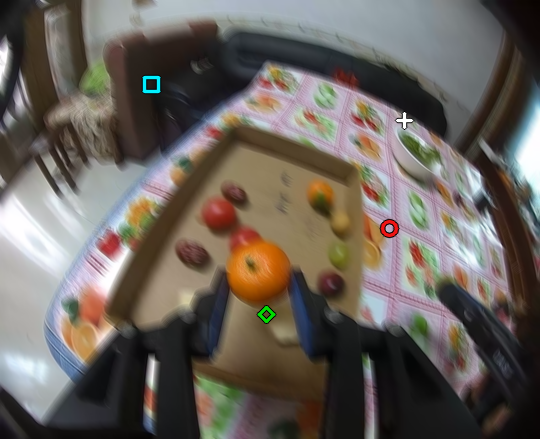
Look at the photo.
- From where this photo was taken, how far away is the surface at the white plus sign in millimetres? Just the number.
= 431
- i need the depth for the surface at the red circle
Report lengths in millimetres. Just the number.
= 273
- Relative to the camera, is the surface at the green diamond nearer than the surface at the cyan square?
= Yes
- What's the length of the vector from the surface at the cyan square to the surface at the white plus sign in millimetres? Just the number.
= 1314
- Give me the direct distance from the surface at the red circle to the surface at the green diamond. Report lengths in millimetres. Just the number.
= 225
